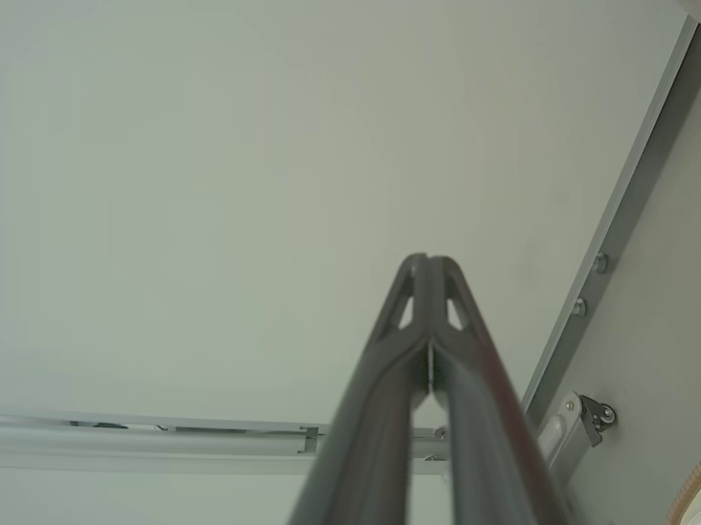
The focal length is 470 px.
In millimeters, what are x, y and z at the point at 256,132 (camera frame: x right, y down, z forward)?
(-124, -174, 636)

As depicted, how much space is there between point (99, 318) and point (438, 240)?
0.544m

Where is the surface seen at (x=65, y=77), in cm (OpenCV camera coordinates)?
(-34.4, -22.5, 59.3)

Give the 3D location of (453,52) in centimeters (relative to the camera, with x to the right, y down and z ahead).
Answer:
(13.0, -26.8, 56.8)

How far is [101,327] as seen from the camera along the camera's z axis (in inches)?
31.55

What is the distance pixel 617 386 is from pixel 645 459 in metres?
0.118

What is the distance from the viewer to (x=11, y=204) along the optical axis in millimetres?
681

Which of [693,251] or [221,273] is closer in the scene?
[693,251]

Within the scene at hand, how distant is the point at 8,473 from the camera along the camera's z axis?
0.774 metres

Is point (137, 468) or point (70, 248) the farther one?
point (137, 468)

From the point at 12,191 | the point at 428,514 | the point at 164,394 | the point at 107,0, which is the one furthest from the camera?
the point at 164,394

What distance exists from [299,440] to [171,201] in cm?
49.2

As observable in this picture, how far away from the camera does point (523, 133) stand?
2.039 feet

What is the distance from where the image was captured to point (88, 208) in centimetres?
68.8

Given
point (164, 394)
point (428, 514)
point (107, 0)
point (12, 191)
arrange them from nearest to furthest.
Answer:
point (107, 0) < point (12, 191) < point (428, 514) < point (164, 394)

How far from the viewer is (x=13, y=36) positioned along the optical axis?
56.6 centimetres

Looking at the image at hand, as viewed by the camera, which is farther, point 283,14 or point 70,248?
point 70,248

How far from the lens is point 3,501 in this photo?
741mm

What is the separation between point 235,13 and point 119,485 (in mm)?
706

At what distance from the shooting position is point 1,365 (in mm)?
843

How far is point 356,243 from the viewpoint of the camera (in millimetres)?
727

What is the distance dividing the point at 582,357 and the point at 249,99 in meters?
0.728

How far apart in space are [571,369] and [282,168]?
2.172ft
